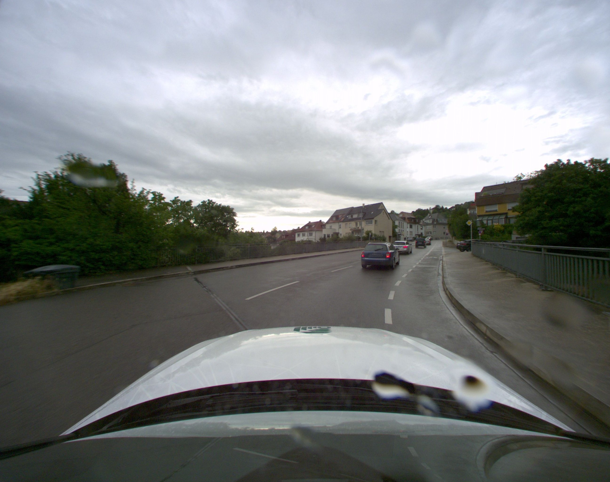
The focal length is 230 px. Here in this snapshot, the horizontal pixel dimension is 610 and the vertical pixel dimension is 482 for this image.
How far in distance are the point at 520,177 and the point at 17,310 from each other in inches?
2806

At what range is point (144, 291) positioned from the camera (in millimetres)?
6936

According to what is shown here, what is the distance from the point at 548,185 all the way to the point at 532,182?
163cm

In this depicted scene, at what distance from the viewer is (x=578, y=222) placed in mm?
18295

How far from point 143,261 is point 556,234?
3451 centimetres

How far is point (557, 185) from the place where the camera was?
22.9m

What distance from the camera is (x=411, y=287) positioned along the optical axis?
756 centimetres

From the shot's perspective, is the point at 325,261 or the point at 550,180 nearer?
the point at 325,261

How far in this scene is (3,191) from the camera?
12.1 m

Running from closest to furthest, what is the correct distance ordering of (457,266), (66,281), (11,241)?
(66,281)
(11,241)
(457,266)

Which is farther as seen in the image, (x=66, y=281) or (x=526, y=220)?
(x=526, y=220)

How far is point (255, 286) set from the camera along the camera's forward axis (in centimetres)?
749

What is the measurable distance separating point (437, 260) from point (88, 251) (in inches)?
791

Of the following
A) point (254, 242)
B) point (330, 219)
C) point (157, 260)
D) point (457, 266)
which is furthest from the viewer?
point (330, 219)

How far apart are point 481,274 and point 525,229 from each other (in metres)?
19.1

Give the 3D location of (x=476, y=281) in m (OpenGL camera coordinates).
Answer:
(5.52, -1.36, -7.55)

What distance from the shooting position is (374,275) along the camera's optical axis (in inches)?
391

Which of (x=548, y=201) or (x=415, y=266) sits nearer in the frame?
(x=415, y=266)

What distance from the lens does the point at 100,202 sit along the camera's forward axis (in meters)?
10.8

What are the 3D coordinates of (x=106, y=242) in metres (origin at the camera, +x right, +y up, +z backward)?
(-9.15, -0.13, -10.32)

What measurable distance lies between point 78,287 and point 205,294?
433 cm

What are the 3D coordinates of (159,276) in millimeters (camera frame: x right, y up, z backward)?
(-6411, -1547, -9787)

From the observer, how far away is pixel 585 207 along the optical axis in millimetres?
18024
